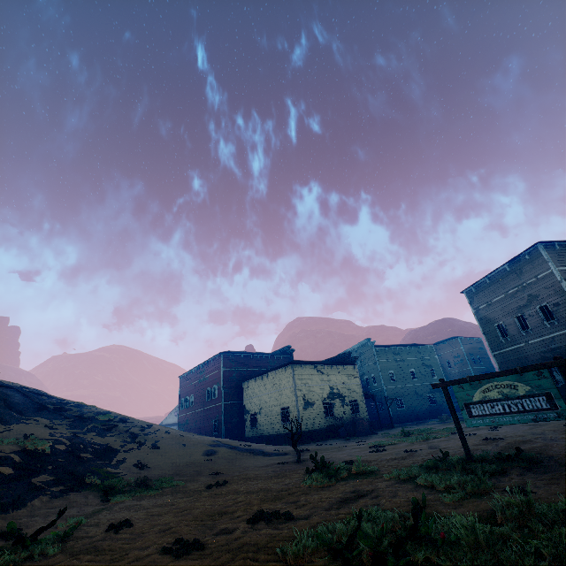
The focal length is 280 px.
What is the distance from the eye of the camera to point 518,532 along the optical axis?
3512mm

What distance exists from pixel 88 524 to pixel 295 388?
72.1 feet

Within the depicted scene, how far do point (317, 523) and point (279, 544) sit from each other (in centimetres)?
102

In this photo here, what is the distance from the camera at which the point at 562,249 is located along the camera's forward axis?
2044cm

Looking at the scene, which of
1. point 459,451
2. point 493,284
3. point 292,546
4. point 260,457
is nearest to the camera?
point 292,546

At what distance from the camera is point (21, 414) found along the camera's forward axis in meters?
15.8

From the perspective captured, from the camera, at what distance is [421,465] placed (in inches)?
320

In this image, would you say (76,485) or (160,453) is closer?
(76,485)

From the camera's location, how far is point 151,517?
672 centimetres

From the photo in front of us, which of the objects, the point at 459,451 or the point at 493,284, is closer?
the point at 459,451

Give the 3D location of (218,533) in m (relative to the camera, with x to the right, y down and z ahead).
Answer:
(-1.15, 4.50, 5.08)

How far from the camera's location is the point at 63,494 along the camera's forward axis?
31.9 ft

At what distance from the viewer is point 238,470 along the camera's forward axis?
12578 mm

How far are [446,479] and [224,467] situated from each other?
1069 cm

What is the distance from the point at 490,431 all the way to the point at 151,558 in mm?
16780

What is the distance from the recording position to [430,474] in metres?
6.75

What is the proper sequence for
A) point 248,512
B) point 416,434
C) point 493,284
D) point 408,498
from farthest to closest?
point 493,284 → point 416,434 → point 248,512 → point 408,498

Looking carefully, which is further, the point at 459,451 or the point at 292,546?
the point at 459,451

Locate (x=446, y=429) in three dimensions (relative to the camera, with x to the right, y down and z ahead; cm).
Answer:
(1113, 998, 1930)

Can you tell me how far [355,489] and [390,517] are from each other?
112 inches

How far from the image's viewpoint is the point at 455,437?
1444 cm

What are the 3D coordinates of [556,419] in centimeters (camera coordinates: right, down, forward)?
(645, 322, 667)

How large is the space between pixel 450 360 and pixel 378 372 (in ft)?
79.9
